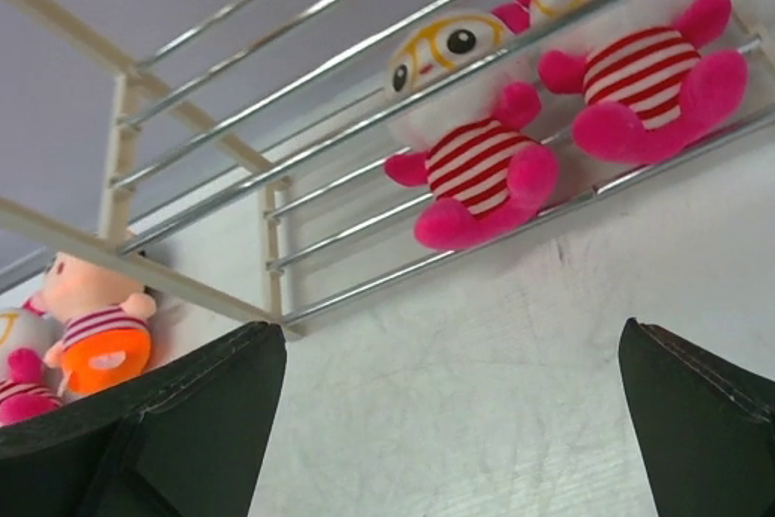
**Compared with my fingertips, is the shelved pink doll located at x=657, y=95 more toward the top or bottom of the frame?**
top

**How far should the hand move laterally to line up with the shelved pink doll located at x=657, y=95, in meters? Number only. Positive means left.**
-0.135

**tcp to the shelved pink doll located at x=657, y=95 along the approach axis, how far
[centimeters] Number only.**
23.9

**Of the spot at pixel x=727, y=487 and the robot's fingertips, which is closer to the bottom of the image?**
the spot at pixel x=727, y=487

